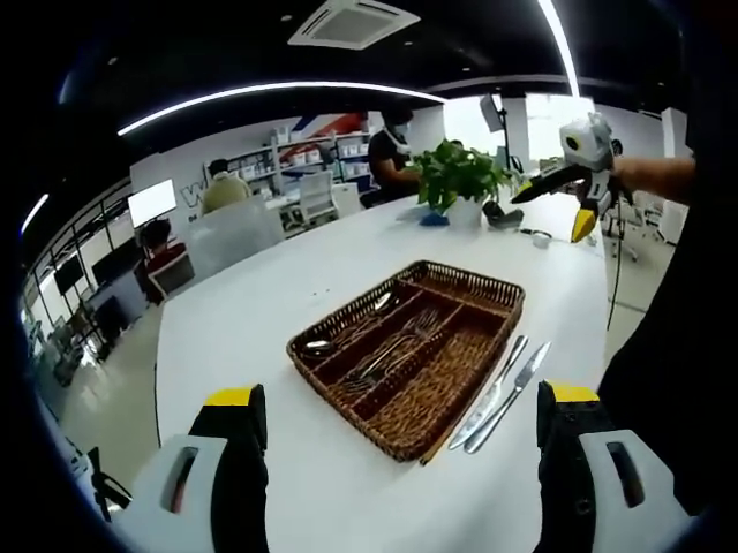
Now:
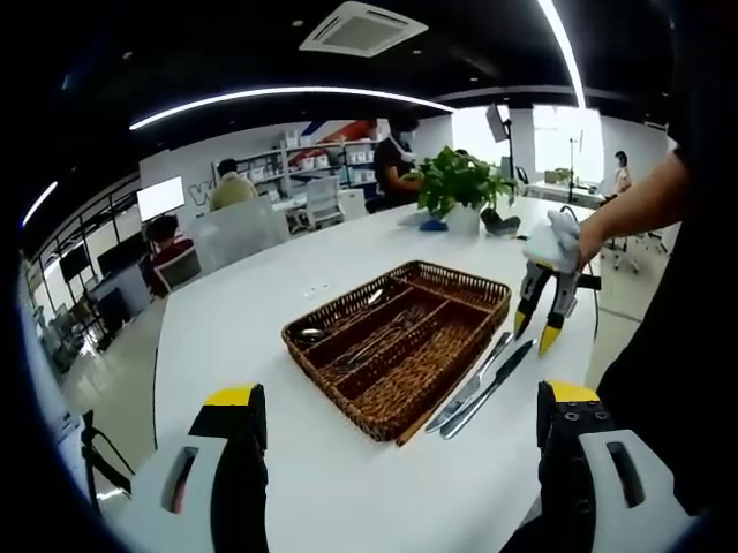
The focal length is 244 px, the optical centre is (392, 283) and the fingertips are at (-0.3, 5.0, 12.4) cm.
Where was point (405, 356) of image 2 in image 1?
[420, 367]
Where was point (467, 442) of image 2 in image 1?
[490, 454]
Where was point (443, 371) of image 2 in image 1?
[465, 385]
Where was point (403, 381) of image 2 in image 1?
[420, 395]
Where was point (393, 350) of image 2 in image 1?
[409, 362]
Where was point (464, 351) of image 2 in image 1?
[484, 361]
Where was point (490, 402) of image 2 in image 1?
[511, 411]
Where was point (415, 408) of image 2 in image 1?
[438, 426]
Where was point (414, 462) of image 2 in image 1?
[437, 479]
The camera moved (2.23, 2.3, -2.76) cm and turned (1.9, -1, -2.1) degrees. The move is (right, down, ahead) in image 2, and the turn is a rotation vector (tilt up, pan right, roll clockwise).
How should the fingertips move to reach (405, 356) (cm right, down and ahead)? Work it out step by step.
Match in image 1: (420, 367)
Lens distortion: too large to triangulate
Depth by eye ≈ 35.8 cm
Right of the camera ≈ 2.0 cm
Down from the camera ≈ 11.0 cm
From the fingertips = (right, down, depth) − fingertips = (2.0, 11.0, 35.8) − (-0.3, 5.0, 12.4) = (2.3, 6.0, 23.4) cm
If I closed now, would that point be between the fingertips? no
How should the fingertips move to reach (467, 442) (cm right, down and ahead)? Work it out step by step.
Match in image 1: (490, 454)
Lens distortion: too large to triangulate
Depth by eye ≈ 22.5 cm
Right of the camera ≈ 8.5 cm
Down from the camera ≈ 18.1 cm
From the fingertips = (right, down, depth) − fingertips = (8.5, 18.1, 22.5) − (-0.3, 5.0, 12.4) = (8.8, 13.1, 10.1) cm
If I closed now, would that point be between the fingertips? no
